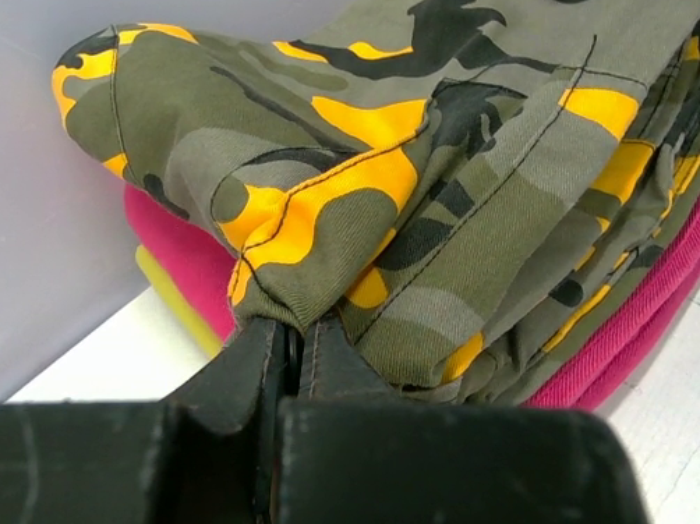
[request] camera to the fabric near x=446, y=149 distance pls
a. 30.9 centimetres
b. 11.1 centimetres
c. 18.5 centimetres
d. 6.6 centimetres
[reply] c
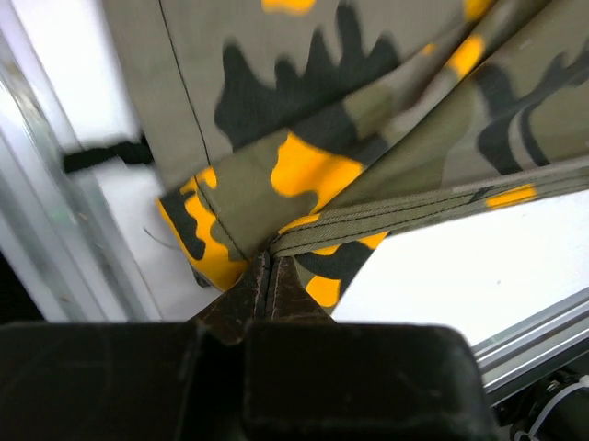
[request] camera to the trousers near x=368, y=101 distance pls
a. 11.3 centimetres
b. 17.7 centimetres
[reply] b
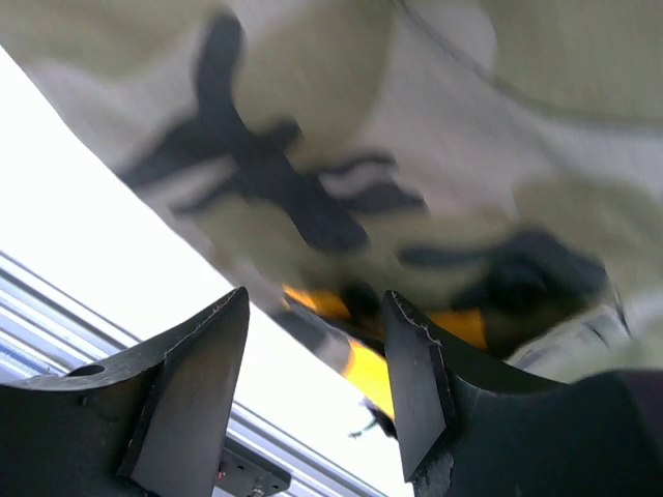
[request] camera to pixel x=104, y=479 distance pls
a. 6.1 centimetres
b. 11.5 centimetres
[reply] a
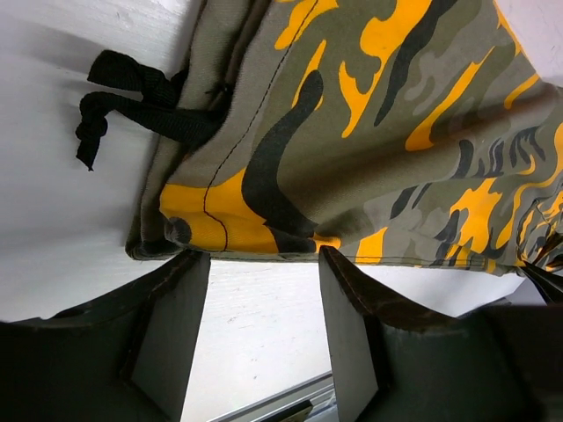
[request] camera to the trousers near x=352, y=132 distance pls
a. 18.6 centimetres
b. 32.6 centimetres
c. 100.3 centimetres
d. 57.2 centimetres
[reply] a
